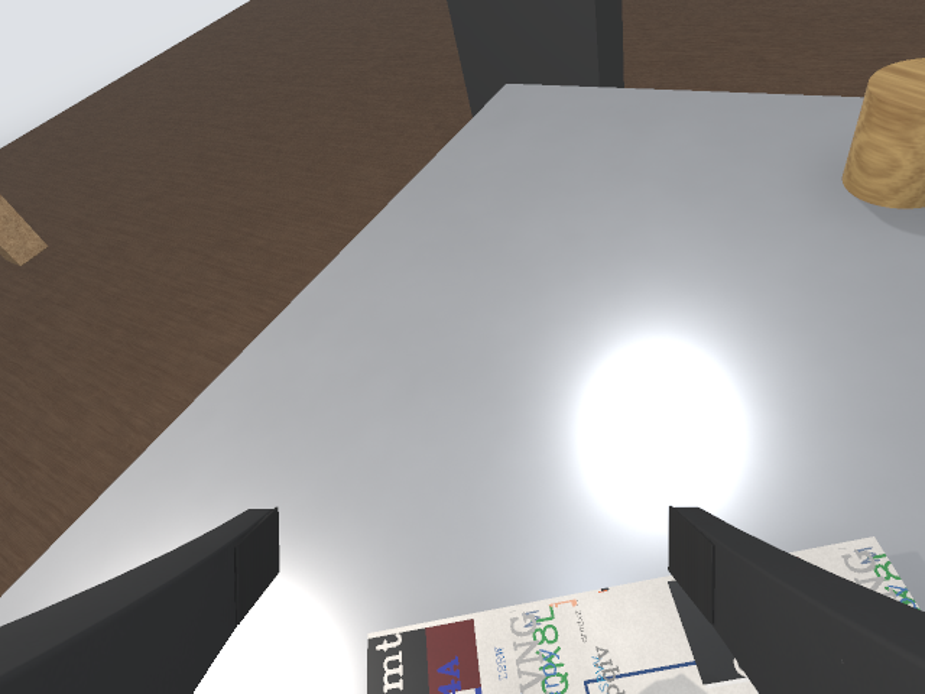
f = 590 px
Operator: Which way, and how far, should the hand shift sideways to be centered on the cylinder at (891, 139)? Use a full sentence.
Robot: With respect to the gripper tips, the lateral displacement of the cylinder at (891, 139) is 21.4cm to the right.
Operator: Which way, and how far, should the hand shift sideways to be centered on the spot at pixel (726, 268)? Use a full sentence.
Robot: With respect to the gripper tips, the lateral displacement of the spot at pixel (726, 268) is 13.8cm to the right.
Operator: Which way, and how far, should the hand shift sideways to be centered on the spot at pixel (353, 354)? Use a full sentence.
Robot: With respect to the gripper tips, the lateral displacement of the spot at pixel (353, 354) is 6.8cm to the left.
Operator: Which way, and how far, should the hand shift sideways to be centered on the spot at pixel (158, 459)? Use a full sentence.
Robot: With respect to the gripper tips, the lateral displacement of the spot at pixel (158, 459) is 17.0cm to the left.
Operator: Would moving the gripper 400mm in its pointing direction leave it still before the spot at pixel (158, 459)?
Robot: No
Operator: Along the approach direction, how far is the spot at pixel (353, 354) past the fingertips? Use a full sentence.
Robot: Along the tool axis, the spot at pixel (353, 354) sits beyond the tool tip by 18.1cm.
